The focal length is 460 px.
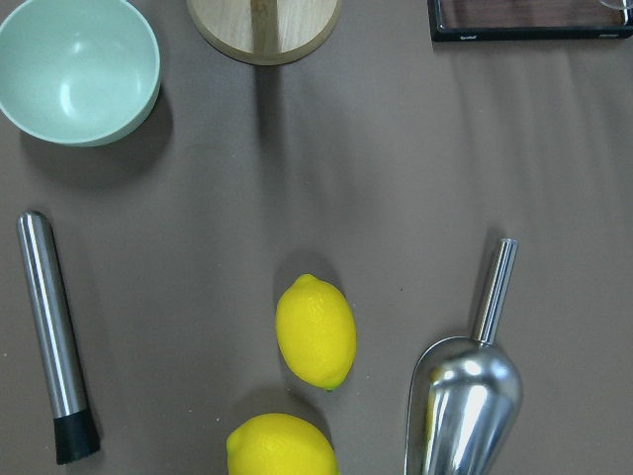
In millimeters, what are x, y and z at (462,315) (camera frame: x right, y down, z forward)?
(132, 72, 418)

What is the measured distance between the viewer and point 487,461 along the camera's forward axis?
1.270 feet

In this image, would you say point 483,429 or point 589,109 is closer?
point 483,429

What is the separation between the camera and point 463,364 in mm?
391

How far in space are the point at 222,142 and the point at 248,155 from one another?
28mm

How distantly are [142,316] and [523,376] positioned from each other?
344mm

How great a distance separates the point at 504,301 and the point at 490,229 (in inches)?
2.68

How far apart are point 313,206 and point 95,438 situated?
26.6cm

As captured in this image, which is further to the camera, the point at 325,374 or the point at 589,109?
the point at 589,109

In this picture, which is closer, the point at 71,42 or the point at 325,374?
the point at 325,374

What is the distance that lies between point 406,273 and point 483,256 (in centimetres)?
7.4

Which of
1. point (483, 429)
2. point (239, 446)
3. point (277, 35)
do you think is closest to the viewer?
point (239, 446)

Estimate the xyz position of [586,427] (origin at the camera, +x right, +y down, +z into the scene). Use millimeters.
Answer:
(242, 173, 411)

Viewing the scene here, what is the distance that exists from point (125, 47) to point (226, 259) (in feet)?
0.690

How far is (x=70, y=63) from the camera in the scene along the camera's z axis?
41.2 centimetres

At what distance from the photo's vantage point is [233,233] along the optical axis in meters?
0.413

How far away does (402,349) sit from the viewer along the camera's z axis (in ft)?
1.344

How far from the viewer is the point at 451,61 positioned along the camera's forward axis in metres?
0.450

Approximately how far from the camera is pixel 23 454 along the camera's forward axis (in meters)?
0.376

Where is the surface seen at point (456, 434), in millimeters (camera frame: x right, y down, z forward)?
(117, 167, 384)

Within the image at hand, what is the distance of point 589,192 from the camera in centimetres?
44.1

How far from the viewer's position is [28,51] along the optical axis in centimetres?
38.8

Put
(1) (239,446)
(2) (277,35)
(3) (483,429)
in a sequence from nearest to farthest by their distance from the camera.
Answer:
(1) (239,446), (3) (483,429), (2) (277,35)
